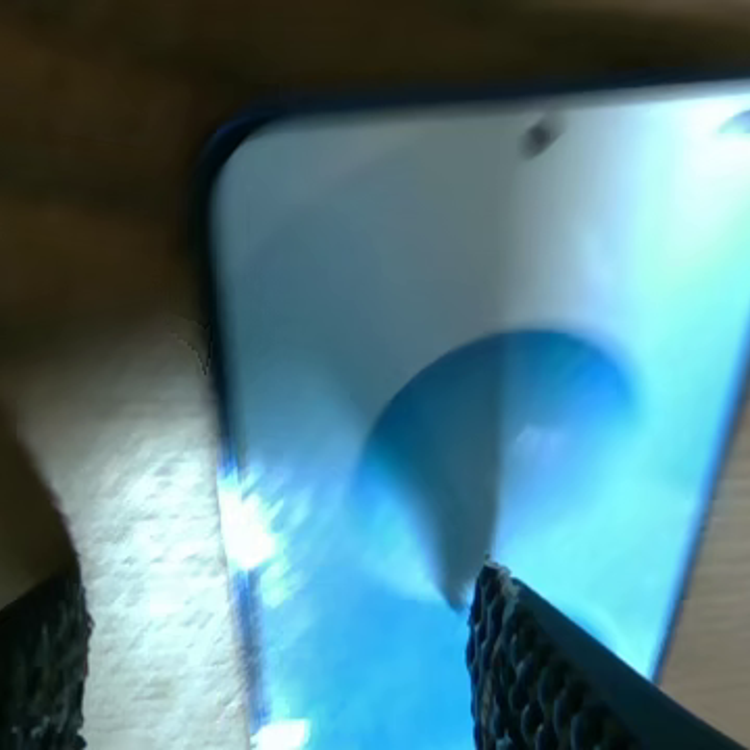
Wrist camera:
Identify whether the end effector should move up or down in the wrist image to point at the phone.
(A) down (B) up
(B) up
The phone: still ahead of the fingertips after they advance 20 mm in the direction they face?
(A) No (B) Yes
(A) No
Test item: indicate whether the phone is located left or right of the gripper.
(A) left (B) right
(B) right
